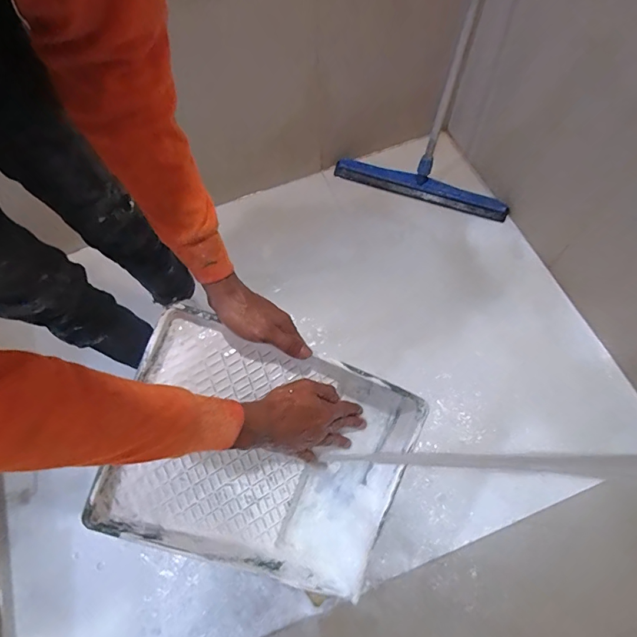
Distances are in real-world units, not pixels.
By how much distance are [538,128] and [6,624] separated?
1.79m

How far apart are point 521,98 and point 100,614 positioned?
1.70m

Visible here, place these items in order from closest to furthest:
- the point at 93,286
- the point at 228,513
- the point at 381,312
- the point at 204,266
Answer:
the point at 204,266 → the point at 228,513 → the point at 93,286 → the point at 381,312

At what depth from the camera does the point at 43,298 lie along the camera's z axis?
24.30 inches

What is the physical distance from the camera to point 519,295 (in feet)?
4.03

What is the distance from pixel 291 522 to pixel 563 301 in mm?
1013

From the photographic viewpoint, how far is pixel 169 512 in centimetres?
51.4

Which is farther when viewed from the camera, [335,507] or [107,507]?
[335,507]

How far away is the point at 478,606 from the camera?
34.00 inches

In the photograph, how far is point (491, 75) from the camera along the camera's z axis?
4.259ft

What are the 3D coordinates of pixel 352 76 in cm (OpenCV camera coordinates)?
(11.9, -85.2, 145.3)

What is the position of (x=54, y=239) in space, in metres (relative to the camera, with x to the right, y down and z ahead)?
(-0.436, -0.130, 0.669)

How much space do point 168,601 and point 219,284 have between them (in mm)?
818

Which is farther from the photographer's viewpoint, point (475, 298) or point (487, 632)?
point (475, 298)

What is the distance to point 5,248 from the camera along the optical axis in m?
0.57

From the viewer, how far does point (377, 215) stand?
4.571 feet

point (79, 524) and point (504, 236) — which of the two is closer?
point (79, 524)

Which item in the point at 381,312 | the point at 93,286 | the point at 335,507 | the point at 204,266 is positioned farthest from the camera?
the point at 381,312

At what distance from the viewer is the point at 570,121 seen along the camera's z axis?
3.404ft

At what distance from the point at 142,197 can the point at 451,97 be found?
1.08 m

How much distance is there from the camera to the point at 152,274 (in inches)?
33.70

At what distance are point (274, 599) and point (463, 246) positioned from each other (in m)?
1.11

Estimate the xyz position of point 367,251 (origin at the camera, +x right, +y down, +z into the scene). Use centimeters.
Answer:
(16.0, -22.2, 135.3)
